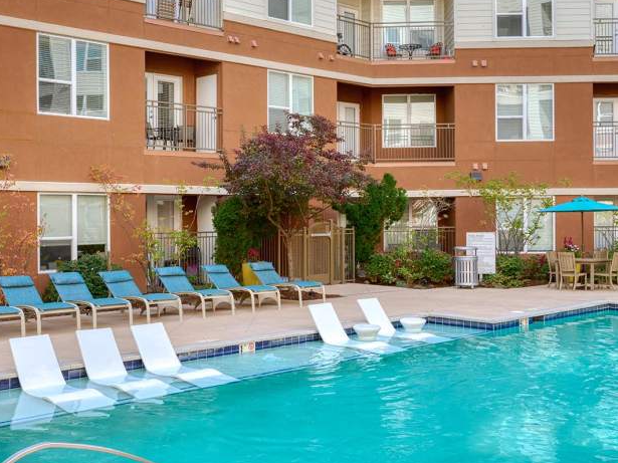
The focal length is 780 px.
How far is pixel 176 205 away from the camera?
18129 millimetres

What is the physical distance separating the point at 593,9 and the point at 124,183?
15.0m

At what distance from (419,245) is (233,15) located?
8.04 m

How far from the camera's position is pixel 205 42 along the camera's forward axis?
59.9ft

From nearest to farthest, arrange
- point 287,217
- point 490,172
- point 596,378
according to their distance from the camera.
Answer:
point 596,378, point 287,217, point 490,172

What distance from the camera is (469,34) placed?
22877 mm

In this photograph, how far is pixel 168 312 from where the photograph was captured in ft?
49.0

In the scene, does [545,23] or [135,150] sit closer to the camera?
[135,150]

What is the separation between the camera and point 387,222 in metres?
21.2

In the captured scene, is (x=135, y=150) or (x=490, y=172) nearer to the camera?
(x=135, y=150)

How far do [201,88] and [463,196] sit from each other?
828 cm

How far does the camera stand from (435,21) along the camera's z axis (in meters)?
24.4

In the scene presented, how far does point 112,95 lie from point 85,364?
8669 millimetres

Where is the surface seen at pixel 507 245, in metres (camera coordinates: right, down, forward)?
(5.57, 0.40, 22.09)

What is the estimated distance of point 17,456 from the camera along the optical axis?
3.27m

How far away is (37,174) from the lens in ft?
50.0

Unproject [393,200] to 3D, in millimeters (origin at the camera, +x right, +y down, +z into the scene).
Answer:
(2168, -802, 20173)

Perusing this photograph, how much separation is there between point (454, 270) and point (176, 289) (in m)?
8.60

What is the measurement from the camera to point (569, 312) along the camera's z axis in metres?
15.2

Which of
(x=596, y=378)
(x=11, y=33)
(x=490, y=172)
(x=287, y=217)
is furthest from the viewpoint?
(x=490, y=172)

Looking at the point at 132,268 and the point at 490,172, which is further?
the point at 490,172

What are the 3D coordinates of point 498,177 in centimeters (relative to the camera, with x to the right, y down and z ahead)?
(545, -156, 2264)

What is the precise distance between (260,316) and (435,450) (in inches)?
280
